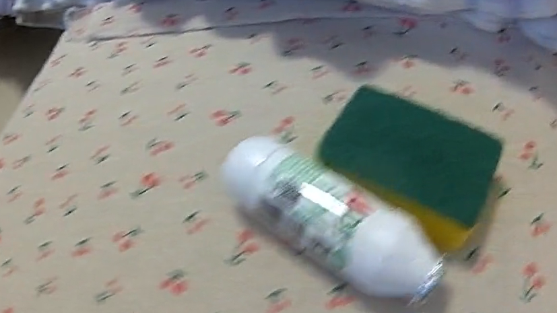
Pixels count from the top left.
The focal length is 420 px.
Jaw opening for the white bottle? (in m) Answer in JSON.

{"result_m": 0.039}

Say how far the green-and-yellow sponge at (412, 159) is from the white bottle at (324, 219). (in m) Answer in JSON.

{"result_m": 0.055}

